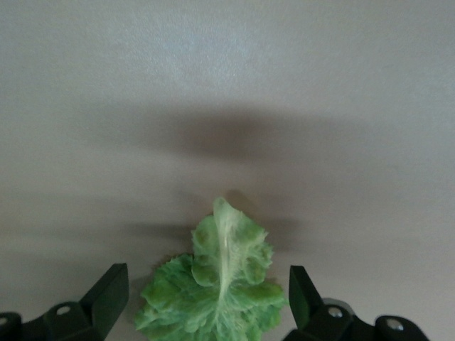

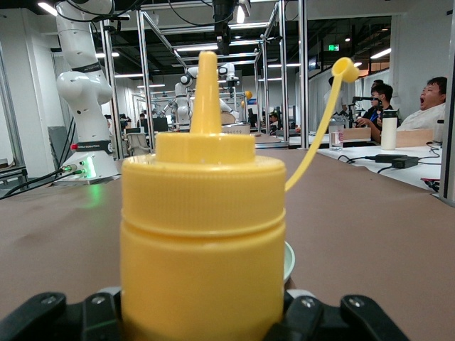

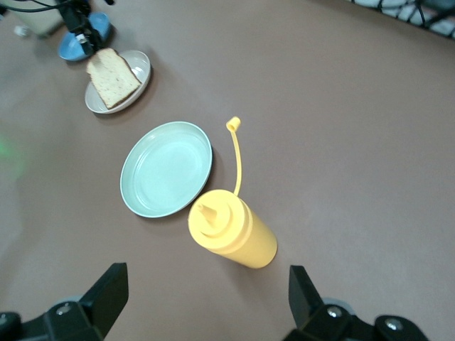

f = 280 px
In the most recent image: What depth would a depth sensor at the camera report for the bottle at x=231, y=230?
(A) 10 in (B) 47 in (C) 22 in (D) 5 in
A
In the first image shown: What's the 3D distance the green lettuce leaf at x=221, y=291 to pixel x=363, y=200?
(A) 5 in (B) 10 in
A
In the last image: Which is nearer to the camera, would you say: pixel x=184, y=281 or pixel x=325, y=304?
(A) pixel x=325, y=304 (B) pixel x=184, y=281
A
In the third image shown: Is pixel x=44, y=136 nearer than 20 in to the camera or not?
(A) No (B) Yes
A
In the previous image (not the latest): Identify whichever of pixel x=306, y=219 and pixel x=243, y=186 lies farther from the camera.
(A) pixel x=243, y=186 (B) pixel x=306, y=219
B
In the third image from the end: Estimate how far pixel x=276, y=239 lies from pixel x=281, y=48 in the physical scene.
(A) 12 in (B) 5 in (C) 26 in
B
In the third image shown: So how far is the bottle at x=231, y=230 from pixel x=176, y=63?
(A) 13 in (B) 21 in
B
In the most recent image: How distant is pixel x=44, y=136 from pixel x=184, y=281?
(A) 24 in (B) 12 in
A
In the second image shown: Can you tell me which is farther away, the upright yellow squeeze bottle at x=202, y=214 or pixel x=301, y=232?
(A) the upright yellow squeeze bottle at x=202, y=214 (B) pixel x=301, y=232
B
